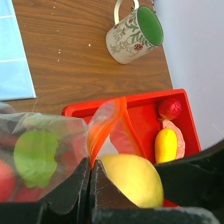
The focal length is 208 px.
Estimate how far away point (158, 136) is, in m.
0.570
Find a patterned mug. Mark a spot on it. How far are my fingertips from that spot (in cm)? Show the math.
Where the fingertips would meet: pixel (92, 163), depth ≈ 14.8 cm
Patterned mug: pixel (135, 33), depth ≈ 47.1 cm
Forward = object depth - fingertip depth = 47.1 - 14.8 = 32.3 cm
Right of the fingertips ≈ 8.0 cm
Down from the fingertips ≈ -24.4 cm
Total distance = √(forward² + right² + down²) = √(32.3² + 8.0² + (-24.4)²) = 41.3 cm
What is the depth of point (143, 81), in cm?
61.9
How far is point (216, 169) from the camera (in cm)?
18.6
